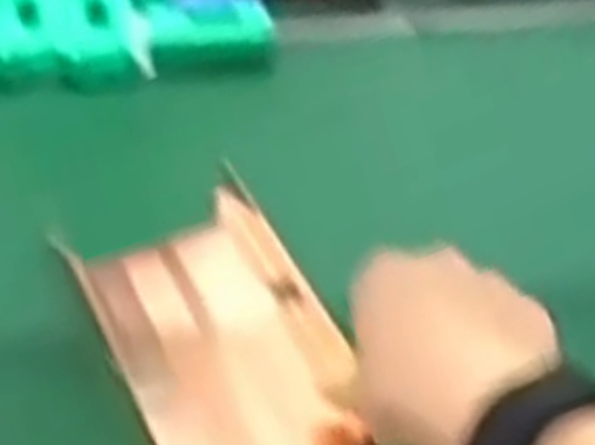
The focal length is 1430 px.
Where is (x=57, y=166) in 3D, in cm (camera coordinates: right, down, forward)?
(-12.4, -2.9, 73.9)

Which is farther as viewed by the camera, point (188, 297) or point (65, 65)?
point (65, 65)

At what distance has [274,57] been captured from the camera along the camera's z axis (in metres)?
0.76

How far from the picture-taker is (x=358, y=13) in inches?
30.06

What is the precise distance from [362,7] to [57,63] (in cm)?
16.8

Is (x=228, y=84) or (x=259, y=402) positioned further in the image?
(x=228, y=84)

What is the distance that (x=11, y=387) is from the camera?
72.7 cm

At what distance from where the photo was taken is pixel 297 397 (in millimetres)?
587

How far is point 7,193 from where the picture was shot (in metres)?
0.73

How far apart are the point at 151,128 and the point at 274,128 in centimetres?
6.8

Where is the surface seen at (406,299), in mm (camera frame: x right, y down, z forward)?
(37, 26, 488)

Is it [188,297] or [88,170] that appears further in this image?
[88,170]

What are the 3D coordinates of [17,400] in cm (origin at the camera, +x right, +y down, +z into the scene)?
(-14.0, 8.8, 72.6)

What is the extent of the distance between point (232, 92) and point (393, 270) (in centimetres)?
28.1

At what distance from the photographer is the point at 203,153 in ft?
2.51

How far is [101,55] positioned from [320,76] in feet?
0.39

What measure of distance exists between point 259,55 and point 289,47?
1.6 centimetres

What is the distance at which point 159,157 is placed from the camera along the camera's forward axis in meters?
0.76

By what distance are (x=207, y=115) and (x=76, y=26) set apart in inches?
3.28

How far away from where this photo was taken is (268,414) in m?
0.58

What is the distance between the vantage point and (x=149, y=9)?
0.76m
